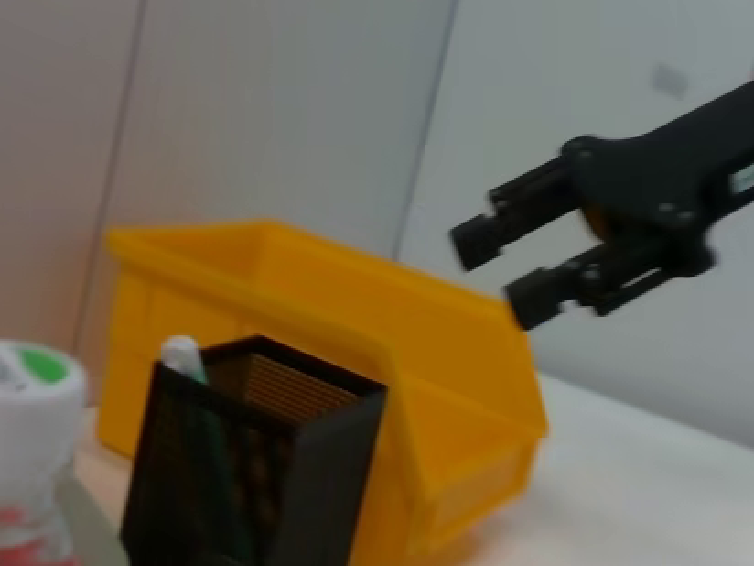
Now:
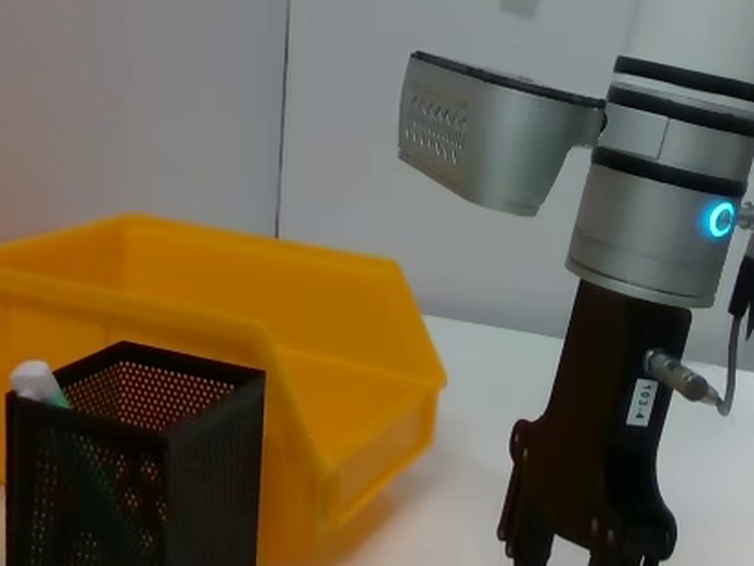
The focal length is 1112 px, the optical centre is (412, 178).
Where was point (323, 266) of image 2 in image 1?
[446, 299]
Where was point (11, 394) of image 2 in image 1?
[159, 363]
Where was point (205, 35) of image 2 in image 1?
[362, 63]
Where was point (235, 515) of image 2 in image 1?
[339, 518]
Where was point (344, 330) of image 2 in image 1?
[457, 365]
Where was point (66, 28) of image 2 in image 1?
[243, 37]
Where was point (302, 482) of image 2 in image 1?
[403, 501]
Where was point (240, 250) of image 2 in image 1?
[369, 270]
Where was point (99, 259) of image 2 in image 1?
[237, 256]
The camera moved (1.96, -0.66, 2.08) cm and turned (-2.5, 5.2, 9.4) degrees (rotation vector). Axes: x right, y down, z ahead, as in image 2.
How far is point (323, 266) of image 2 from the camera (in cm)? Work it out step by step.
Same point in image 1: (446, 299)
Lens distortion: small
Without the rotation = (446, 299) rotated by (2.5, -5.2, -9.4) degrees = (361, 251)
Disparity in x = 361 - 323 = 38 px
Pixels from centre = 361 - 412 = -51 px
Depth = (focal length * move right - pixels from centre * move ahead) / disparity = (1112 * 1.96 - (-51) * 2.08) / 38 = (2179.52 - (-106.08)) / 38 = 2285.6 / 38 = 60.1 cm
